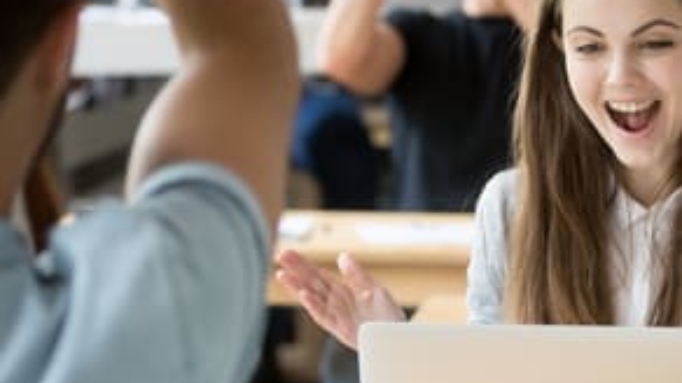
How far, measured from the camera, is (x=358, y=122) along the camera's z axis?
5.70 m

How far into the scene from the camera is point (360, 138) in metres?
5.72

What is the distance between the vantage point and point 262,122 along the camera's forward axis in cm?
110

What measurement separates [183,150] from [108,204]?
48 mm

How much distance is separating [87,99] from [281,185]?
540 cm

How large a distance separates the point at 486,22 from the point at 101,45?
4.08ft

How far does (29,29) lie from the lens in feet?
3.33

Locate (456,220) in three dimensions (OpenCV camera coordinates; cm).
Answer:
(23, 6, 418)

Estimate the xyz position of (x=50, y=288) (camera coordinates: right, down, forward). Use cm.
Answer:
(-14, 5, 103)

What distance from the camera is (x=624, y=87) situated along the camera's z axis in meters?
2.38

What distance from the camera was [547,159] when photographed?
8.18 ft

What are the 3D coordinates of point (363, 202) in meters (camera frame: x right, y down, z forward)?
(0.06, 0.03, 5.77)

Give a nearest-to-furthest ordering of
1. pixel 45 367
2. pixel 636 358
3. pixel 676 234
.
pixel 45 367
pixel 636 358
pixel 676 234

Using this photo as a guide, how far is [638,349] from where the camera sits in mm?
1821

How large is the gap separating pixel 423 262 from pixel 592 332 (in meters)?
2.06

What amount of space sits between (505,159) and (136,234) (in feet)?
11.5

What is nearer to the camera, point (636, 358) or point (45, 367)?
point (45, 367)

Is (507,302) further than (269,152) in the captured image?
Yes

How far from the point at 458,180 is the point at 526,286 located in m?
2.09

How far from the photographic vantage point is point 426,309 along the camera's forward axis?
3.25 m

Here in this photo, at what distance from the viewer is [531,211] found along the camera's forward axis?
8.14ft

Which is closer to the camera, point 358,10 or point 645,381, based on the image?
point 645,381

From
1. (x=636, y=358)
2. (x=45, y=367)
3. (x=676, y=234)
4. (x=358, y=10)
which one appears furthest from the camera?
(x=358, y=10)
